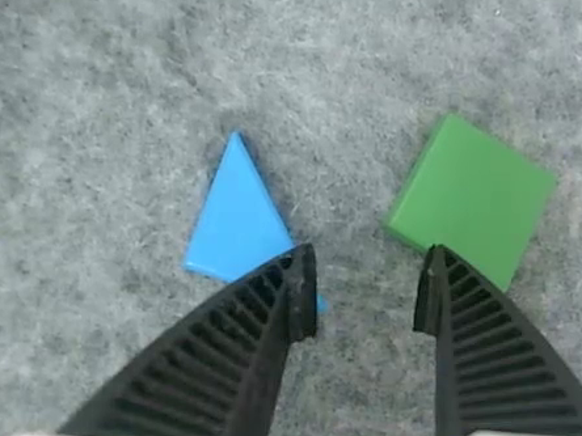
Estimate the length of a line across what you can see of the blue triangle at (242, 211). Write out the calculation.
Real size ≈ 2.1 cm
Edges: (205, 197), (287, 228)
Apparent size = √((287 − 205)² + (228 − 197)²) = 88 px
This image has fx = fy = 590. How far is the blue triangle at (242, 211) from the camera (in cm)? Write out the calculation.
Distance from the camera = focal length × real size / apparent size = 590 × 2.1 / 88 = 14.1 cm
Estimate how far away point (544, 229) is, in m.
0.168
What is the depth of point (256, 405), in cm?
9.4
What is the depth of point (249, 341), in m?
0.101
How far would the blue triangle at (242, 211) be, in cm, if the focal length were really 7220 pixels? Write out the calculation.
Distance from the camera = focal length × real size / apparent size = 7220 × 2.1 / 88 = 172.3 cm
